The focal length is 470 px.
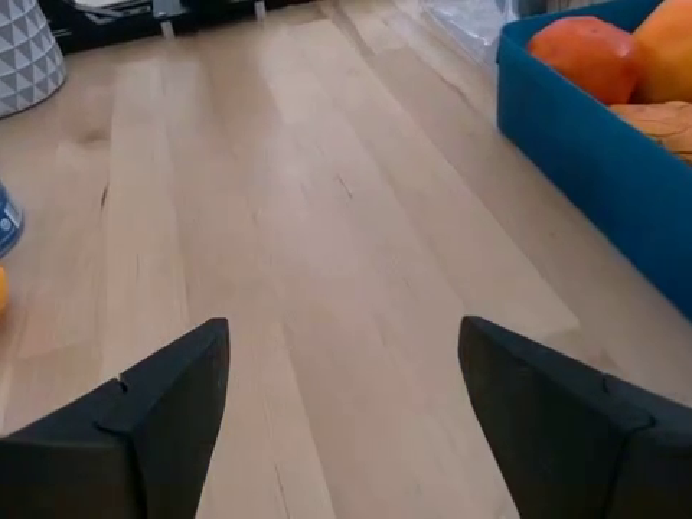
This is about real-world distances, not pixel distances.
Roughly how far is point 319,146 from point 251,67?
158 millimetres

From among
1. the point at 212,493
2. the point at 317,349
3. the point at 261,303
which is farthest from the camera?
the point at 261,303

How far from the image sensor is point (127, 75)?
45.3 centimetres

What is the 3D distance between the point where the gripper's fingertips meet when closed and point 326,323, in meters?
0.133

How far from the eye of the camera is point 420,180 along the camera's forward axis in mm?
315

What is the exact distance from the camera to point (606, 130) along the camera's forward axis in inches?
9.64

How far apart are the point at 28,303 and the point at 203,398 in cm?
23.7

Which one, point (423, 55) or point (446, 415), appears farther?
point (423, 55)

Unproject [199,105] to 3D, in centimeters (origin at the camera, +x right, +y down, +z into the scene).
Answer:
(-12.9, -13.5, 40.0)

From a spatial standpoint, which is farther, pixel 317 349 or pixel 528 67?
pixel 528 67

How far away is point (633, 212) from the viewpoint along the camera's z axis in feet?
0.811

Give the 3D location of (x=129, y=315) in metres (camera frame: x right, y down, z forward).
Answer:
(-0.121, 0.031, 0.251)

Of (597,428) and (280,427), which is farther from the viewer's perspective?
(280,427)

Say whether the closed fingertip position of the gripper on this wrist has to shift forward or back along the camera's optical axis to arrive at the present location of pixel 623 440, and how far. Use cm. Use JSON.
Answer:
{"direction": "back", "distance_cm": 4.6}

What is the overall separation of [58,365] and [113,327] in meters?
0.032

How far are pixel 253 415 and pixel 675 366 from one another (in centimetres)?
18.8

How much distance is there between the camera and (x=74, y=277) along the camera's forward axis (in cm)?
27.1

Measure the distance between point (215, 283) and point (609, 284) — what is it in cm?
20.9

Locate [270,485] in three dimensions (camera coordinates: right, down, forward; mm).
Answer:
(-31, 92, 189)

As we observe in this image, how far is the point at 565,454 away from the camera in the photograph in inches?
2.93

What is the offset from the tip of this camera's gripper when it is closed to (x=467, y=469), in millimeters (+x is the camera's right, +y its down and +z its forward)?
(47, 66, 82)

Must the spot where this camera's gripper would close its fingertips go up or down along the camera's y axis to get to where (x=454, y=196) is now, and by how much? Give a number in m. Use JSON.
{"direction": "up", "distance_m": 0.058}

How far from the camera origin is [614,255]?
10.39 inches

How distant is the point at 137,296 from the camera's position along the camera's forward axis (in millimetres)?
259

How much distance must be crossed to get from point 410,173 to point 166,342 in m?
0.189

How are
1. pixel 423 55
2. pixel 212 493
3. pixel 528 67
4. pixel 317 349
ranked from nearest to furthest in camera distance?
pixel 212 493
pixel 317 349
pixel 528 67
pixel 423 55

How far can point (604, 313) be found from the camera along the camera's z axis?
239 mm
